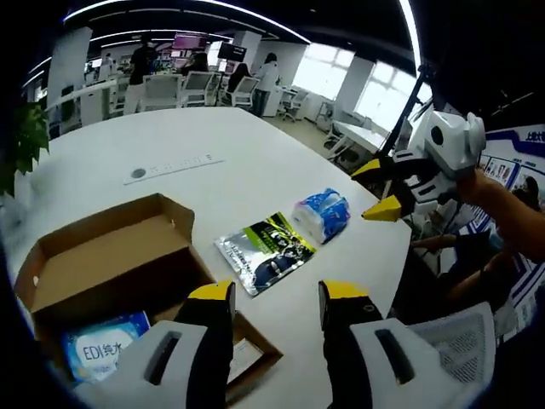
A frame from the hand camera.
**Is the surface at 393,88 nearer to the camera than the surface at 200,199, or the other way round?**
The surface at 200,199 is in front.

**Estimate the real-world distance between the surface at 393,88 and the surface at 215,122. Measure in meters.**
It comes to 4.72m.

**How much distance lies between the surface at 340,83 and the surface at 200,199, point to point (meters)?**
5.18m

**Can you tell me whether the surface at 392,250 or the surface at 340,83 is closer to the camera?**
The surface at 392,250, I think.

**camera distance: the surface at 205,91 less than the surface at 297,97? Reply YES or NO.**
YES

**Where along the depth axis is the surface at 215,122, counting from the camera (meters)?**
Roughly 0.72m from the viewpoint.

